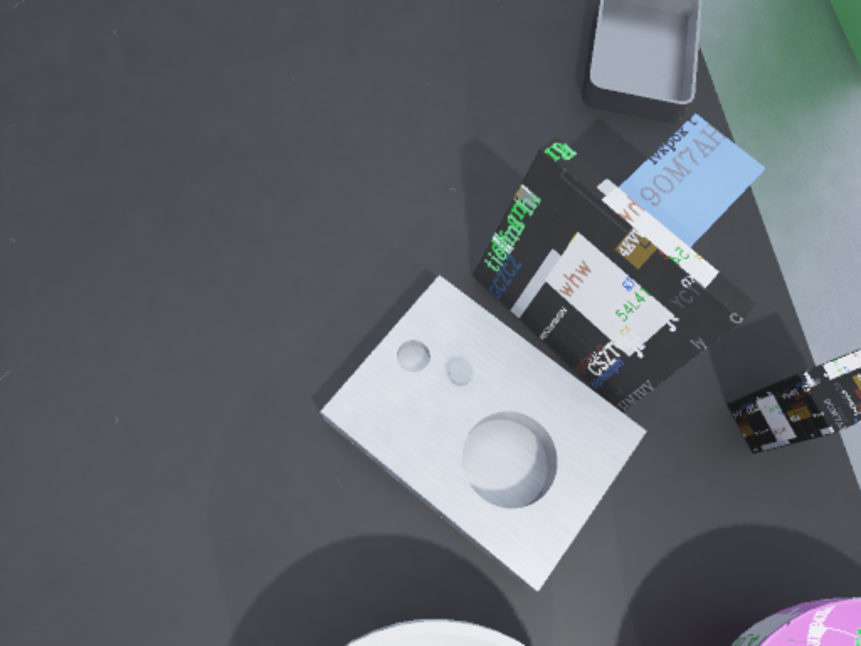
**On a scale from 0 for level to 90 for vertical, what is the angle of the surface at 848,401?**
0°

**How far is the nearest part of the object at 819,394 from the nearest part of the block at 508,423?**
5.9 cm

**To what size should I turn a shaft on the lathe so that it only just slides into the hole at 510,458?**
4.8 cm

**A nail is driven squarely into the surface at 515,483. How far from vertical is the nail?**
0°

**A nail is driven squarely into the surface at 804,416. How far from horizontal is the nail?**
0°

